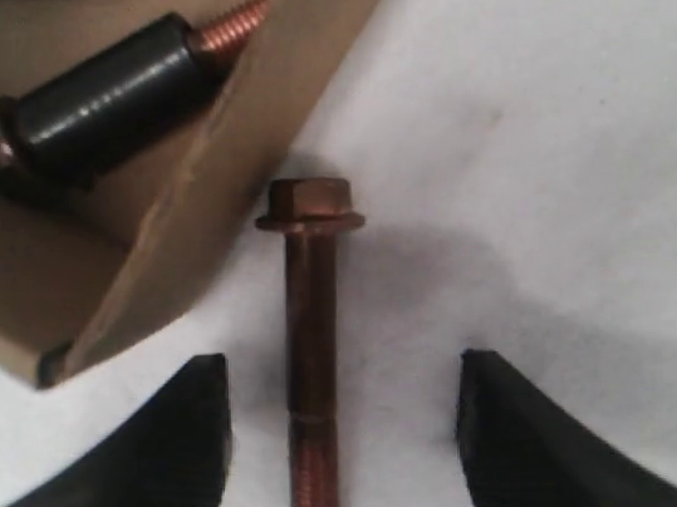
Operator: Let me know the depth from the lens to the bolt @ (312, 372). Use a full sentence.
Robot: From where the picture was taken, the bolt @ (312, 372) is about 12.5 cm away.
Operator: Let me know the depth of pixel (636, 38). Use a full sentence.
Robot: From where the picture was taken, pixel (636, 38) is about 12.2 cm away.
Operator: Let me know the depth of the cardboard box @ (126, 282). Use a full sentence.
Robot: From where the picture was taken, the cardboard box @ (126, 282) is about 9.6 cm away.
